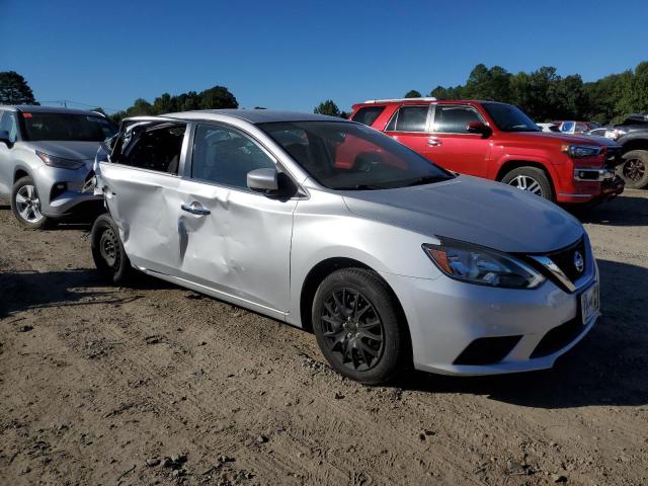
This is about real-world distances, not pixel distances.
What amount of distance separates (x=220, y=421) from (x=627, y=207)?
904 cm

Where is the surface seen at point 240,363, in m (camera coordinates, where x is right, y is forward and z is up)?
(-0.54, 3.68, -0.79)

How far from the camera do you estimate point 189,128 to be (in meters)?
4.38

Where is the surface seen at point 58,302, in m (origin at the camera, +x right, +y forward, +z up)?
(-2.34, 4.98, -0.52)

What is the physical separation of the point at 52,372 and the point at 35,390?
0.82ft

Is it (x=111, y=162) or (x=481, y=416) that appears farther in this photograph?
(x=111, y=162)

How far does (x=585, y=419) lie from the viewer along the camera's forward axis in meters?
2.90

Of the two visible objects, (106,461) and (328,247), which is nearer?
(106,461)

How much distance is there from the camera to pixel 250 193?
12.4 feet

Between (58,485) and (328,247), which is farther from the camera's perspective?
(328,247)

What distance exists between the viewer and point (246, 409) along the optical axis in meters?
3.09

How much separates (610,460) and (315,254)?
1.81m

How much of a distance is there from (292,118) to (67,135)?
232 inches

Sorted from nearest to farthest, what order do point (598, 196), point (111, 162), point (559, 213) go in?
point (559, 213)
point (111, 162)
point (598, 196)

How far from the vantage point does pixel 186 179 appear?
13.9ft

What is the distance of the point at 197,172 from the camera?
421cm

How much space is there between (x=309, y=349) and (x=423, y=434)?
1.24 meters

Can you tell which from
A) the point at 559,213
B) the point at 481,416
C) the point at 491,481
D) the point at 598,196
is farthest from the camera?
the point at 598,196

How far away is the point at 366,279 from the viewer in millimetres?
3115

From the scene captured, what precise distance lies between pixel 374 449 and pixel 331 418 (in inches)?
13.8

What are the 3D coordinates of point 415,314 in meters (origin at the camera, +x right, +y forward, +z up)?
(0.48, 2.95, -0.37)

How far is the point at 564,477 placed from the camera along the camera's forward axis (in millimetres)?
2457

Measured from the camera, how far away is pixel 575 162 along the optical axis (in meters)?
7.85
